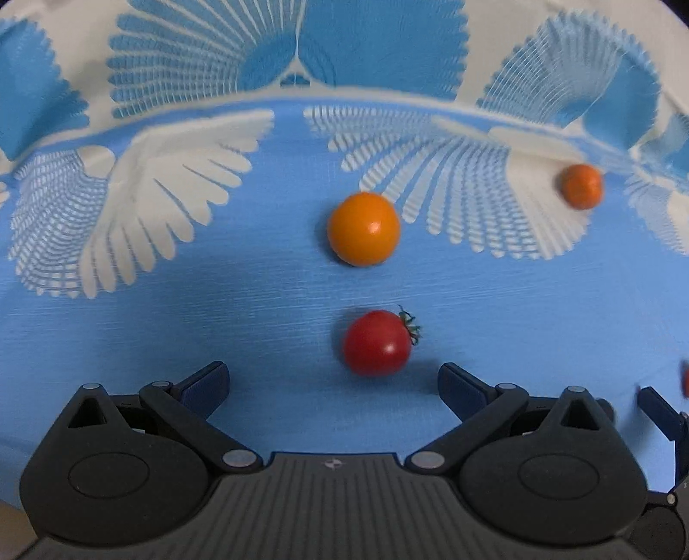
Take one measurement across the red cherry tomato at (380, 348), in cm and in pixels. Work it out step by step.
Physical size ≈ 3.0 cm
Opposite edges: (378, 310), (383, 375)
Size in pixels = √((383 - 378)² + (375 - 310)²) = 65 px
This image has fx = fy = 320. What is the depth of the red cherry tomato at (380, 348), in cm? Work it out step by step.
Depth = focal length · physical size / size in pixels = 320 · 3.0 / 65 = 14.8 cm
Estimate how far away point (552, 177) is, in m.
0.21
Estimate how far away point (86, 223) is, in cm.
17.0
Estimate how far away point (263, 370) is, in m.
0.15
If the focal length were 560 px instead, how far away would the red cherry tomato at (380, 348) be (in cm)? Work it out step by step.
Depth = focal length · physical size / size in pixels = 560 · 3.0 / 65 = 25.8 cm
